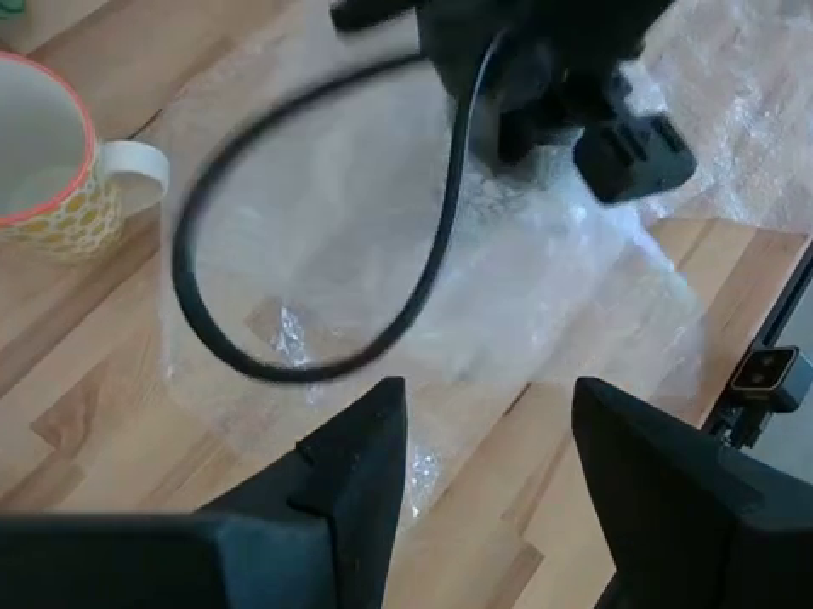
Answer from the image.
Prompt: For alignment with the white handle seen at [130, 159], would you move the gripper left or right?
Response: Left

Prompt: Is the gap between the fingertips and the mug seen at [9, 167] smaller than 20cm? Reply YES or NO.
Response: NO

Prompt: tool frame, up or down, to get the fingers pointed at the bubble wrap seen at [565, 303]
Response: Down

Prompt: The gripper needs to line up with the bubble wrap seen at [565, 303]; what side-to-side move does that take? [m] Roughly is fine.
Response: Right by 0.08m

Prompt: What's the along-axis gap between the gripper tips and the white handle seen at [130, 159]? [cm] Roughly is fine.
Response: Approximately 19cm

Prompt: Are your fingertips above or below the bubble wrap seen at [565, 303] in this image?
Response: Below

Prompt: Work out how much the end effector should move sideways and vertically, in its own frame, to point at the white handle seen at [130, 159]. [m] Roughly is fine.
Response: Left by 0.17m; up by 0.03m

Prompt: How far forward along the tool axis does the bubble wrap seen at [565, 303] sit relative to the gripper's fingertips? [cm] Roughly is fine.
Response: Approximately 31cm

